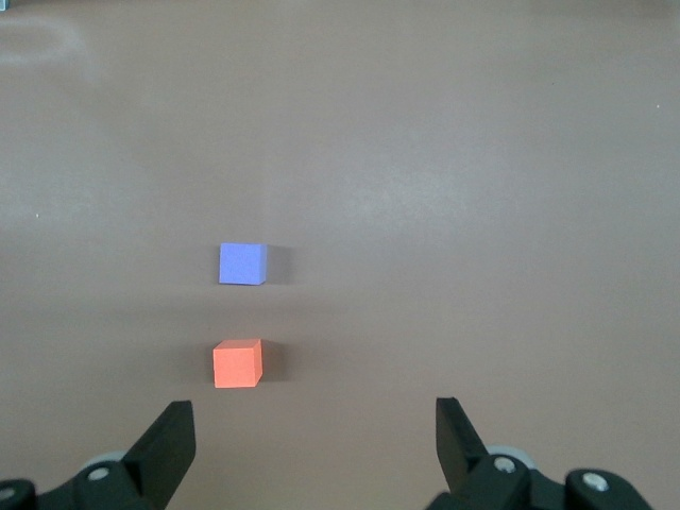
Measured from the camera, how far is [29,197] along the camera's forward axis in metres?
0.672

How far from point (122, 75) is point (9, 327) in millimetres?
461

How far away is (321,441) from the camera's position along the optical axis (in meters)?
0.694

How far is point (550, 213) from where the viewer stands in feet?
2.203

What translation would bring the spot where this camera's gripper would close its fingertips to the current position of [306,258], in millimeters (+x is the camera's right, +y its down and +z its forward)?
(-49, -56, 513)

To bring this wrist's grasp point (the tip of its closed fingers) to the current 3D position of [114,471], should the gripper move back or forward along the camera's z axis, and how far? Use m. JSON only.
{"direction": "back", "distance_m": 0.058}

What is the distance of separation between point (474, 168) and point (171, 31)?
538mm

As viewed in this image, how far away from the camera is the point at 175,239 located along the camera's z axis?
0.676 metres

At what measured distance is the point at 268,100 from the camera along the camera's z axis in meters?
0.663

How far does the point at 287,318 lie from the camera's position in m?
0.682

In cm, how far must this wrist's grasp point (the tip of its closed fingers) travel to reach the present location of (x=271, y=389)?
56.1

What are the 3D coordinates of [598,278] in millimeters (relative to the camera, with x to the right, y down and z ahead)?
(425, 37, 677)

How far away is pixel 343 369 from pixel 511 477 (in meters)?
0.605

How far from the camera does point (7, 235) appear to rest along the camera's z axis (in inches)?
26.60

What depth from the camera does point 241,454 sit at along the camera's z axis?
69.6cm

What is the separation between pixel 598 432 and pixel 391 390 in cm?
36.1

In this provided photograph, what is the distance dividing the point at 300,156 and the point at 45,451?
662mm

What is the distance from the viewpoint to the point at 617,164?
666 millimetres

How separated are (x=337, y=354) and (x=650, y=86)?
671 mm

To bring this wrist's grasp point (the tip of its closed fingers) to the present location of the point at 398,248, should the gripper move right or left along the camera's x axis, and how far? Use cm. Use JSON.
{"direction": "right", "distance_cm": 10.3}

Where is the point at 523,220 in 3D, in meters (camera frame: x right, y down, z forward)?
(0.296, -0.059, 0.672)

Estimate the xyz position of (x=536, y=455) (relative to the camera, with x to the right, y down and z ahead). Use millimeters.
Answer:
(329, 338, 693)
